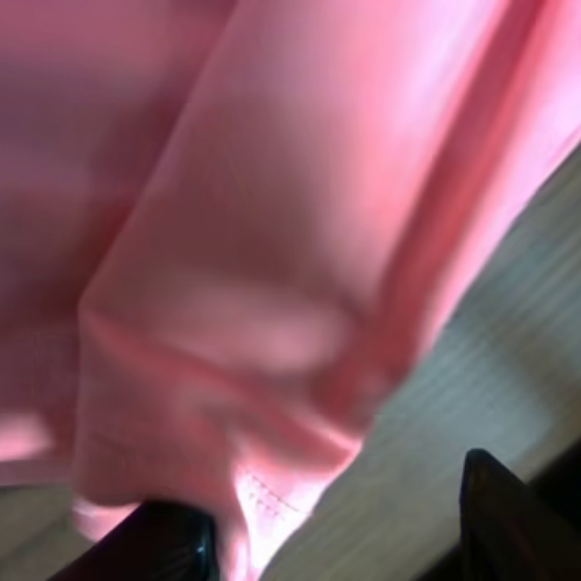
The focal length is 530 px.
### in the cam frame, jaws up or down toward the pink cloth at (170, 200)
up

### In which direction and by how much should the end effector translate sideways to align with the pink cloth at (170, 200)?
0.020 m to the left

